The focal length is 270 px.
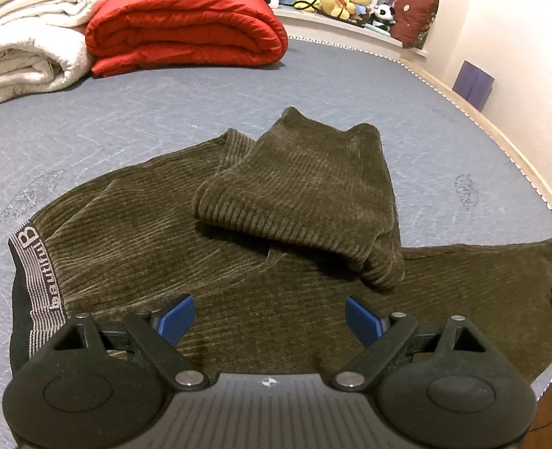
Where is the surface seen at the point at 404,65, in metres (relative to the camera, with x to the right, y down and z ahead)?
(0.733, -0.910, 1.237)

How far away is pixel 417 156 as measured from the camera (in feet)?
1.733

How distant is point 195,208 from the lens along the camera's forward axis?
264 mm

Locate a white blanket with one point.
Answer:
[30, 50]

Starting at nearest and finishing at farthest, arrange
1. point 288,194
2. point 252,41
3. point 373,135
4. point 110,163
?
point 288,194 → point 110,163 → point 373,135 → point 252,41

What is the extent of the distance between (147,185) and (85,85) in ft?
1.822

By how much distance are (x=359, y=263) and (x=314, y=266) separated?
0.156 feet

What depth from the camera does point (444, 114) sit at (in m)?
0.808

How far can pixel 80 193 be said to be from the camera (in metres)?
0.278

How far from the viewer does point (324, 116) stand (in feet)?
1.842

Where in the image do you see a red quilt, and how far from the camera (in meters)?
(184, 28), 0.563 meters

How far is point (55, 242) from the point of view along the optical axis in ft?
0.740

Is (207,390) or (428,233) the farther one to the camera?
(428,233)

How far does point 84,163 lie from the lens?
0.351m

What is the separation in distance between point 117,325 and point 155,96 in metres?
0.587

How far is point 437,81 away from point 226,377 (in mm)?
1504

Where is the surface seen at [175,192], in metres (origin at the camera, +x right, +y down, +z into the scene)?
(-0.127, -0.041, 0.328)

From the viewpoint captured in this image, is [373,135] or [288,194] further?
[373,135]

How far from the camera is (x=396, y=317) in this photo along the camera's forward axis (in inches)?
3.72

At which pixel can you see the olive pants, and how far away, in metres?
(140, 237), 0.269 metres
